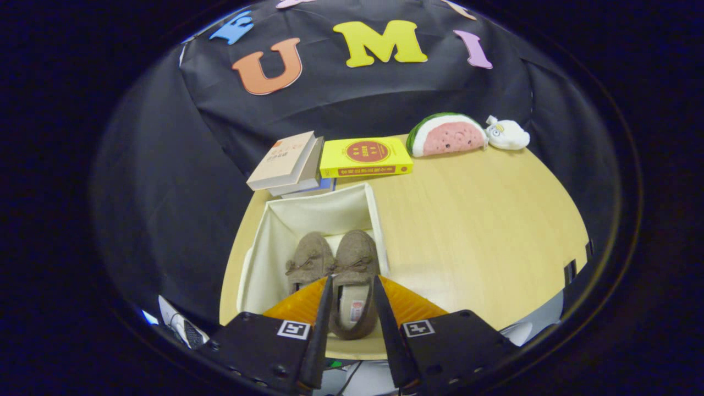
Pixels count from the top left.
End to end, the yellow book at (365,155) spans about 26.7 cm.
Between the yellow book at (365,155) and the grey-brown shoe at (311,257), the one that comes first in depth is the grey-brown shoe.
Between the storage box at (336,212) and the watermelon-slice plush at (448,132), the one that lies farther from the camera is the watermelon-slice plush.
